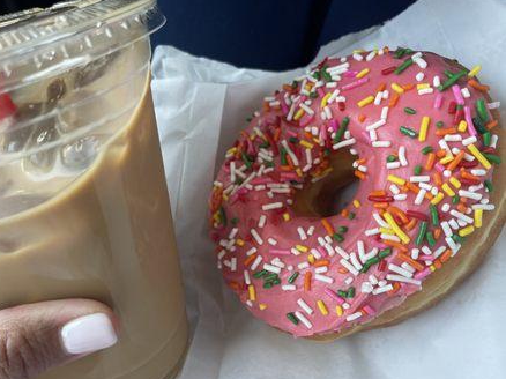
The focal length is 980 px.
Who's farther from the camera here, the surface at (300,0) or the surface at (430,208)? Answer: surface at (300,0)
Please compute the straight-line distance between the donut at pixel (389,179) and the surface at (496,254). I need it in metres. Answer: 0.036
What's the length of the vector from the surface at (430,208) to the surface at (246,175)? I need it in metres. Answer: 0.065
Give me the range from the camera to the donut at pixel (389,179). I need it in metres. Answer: 0.264
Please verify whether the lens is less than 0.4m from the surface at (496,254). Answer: Yes.
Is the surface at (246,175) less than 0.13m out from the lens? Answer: No.
